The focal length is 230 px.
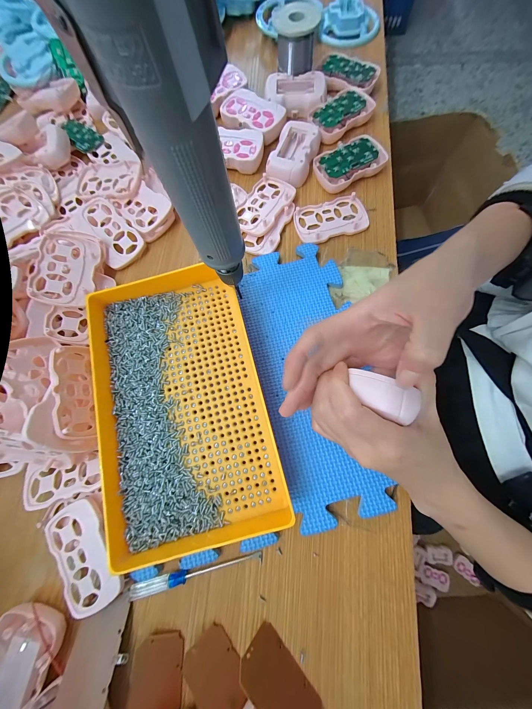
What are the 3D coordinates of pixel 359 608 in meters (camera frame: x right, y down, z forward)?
(0.080, 0.219, 0.202)

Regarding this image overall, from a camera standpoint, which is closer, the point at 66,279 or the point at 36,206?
the point at 66,279

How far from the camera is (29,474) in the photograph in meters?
0.227

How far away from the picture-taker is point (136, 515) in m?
0.201

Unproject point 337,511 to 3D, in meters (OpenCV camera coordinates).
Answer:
(0.068, 0.148, 0.221)

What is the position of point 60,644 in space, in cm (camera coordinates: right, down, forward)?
(-17.4, 24.6, 19.9)

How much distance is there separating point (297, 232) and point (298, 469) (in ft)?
0.890

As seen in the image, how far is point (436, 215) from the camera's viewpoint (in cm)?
116.2

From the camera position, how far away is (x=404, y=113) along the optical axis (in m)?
1.379

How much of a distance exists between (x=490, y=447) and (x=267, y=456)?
0.794 feet

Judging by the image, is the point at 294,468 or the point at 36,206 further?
the point at 36,206

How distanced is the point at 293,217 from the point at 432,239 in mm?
679

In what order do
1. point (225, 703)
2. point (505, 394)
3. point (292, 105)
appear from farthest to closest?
point (292, 105), point (505, 394), point (225, 703)

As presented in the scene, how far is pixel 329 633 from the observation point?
0.198 metres

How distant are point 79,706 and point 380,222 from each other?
528mm

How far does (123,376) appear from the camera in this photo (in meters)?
0.234

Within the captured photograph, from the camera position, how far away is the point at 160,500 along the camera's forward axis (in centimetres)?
20.6

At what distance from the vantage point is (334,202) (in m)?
0.300

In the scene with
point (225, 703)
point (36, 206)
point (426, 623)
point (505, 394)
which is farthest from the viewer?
point (426, 623)

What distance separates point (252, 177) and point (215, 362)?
270mm

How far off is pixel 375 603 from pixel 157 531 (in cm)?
19.8

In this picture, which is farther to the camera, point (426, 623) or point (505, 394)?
point (426, 623)

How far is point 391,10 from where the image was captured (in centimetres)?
147.8
